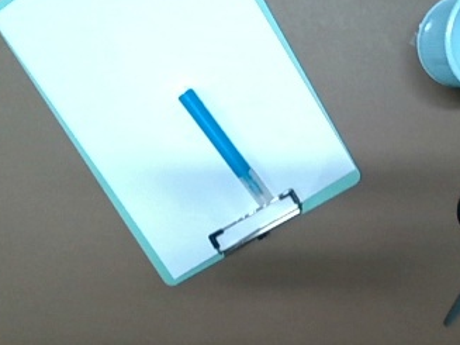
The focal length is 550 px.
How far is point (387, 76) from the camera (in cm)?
50.0
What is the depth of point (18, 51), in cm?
50.0
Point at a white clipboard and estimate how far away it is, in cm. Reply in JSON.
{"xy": [103, 41], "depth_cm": 49.6}
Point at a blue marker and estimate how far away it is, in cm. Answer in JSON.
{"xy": [222, 147], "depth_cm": 50.1}
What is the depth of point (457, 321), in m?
0.55
